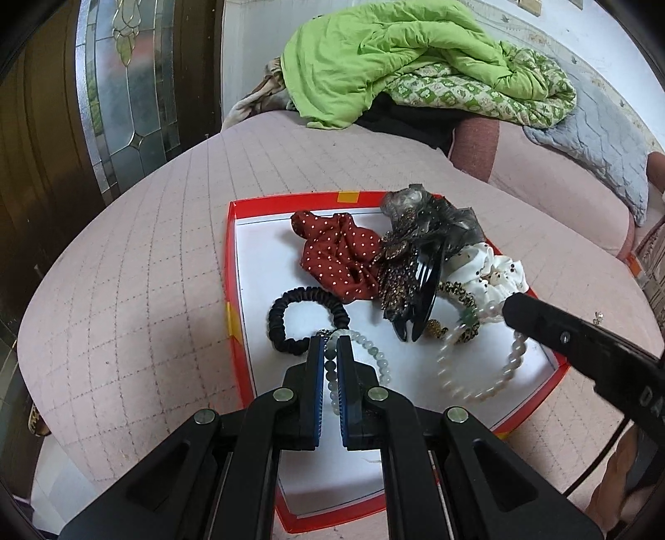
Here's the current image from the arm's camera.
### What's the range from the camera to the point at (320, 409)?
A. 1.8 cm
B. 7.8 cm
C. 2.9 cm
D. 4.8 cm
B

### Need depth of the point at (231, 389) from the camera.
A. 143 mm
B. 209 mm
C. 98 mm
A

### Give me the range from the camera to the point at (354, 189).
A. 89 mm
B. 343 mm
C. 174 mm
B

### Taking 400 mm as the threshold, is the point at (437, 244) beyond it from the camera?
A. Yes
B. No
B

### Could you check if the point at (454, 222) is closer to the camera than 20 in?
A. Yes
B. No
A

